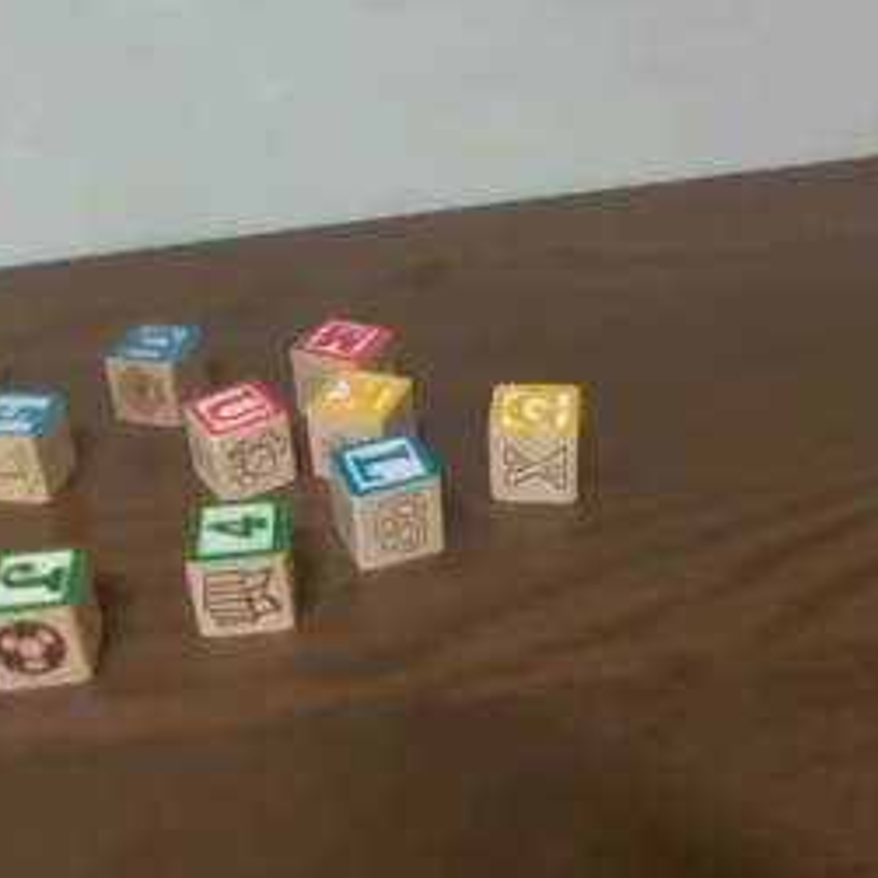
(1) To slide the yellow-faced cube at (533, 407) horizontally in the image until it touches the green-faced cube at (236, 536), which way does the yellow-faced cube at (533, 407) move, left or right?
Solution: Left
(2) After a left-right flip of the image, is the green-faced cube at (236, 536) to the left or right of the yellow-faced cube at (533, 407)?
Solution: Right
